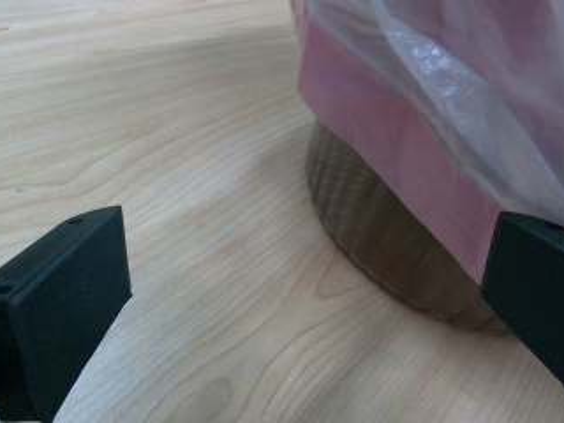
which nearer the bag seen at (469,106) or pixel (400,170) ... bag seen at (469,106)
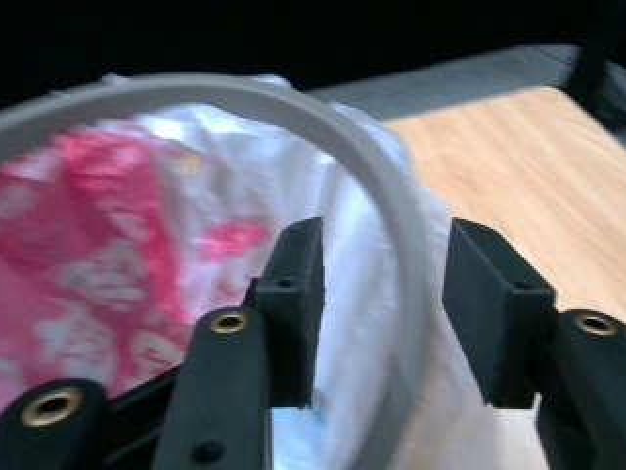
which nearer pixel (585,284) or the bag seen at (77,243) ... bag seen at (77,243)
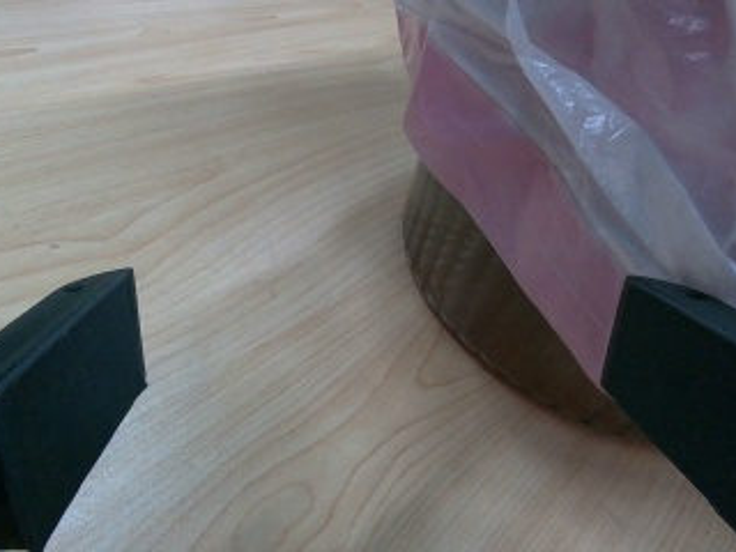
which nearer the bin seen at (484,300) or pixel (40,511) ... pixel (40,511)
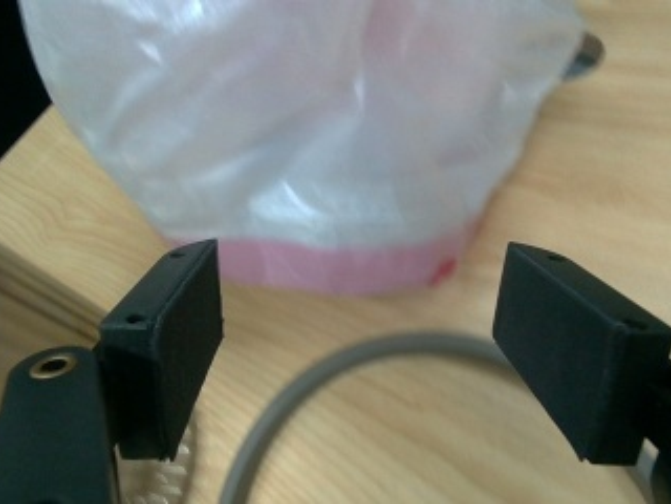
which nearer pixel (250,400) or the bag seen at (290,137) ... bag seen at (290,137)
